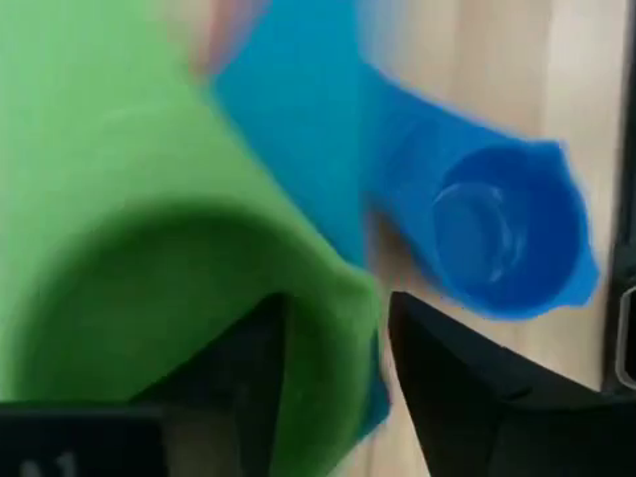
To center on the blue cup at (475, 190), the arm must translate right.
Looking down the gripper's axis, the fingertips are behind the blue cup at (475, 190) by 6 centimeters.
